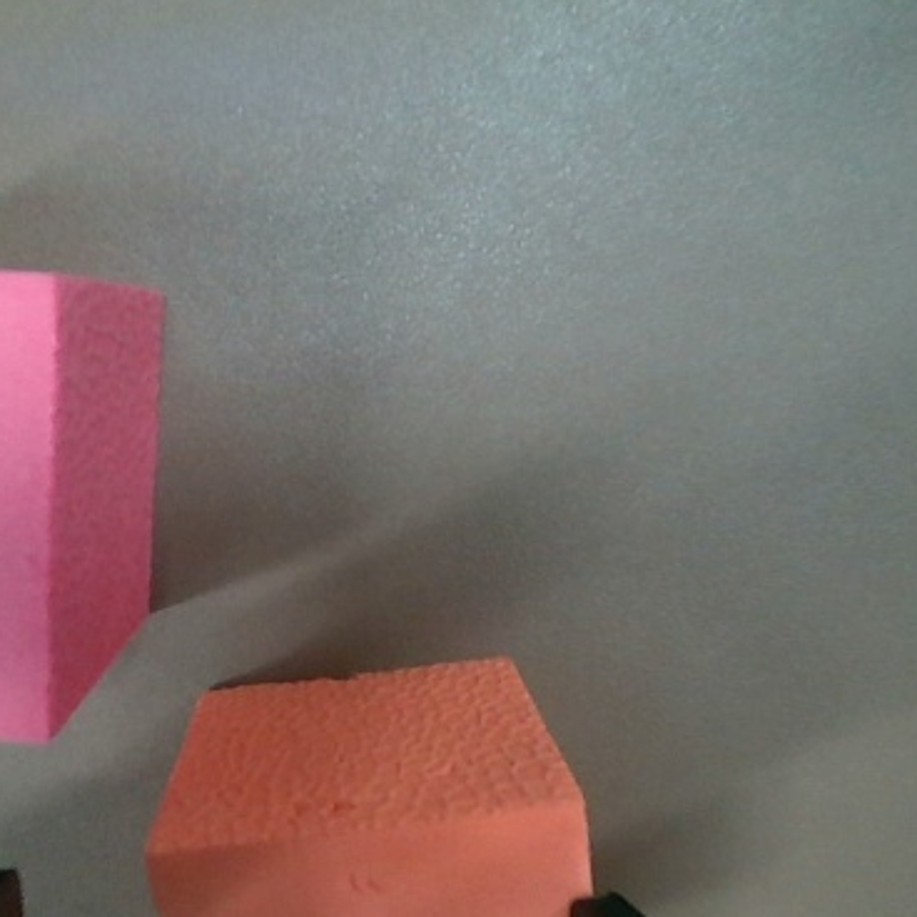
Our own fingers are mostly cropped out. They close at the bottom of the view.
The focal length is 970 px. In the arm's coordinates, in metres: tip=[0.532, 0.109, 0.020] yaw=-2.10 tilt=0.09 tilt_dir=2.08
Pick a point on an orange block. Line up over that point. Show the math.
Orange block: pixel (370, 873)
Where the gripper would land: (308, 878)
Error right in the picture ≈ 0.012 m
Error up in the picture ≈ 0.020 m
Picture right, in the arm's axes = (cos(yaw), sin(yaw)) = (cos(-2.10), sin(-2.10)) = (-0.505, -0.863)
Picture up, in the arm's axes = (-sin(yaw), cos(yaw)) = (0.863, -0.505)
Move = error right × picture right + error up × picture up = 0.012 × (-0.505, -0.863) + 0.020 × (0.863, -0.505) = (0.011, -0.020) m
New position = tip + move = (0.532, 0.109) + (0.011, -0.020) = (0.543, 0.089) m
Distance to move = √(0.011² + (-0.020)²) = 0.023 m
Lined up already (within 0.02 m)? 0.023 ≥ 0.02, so no
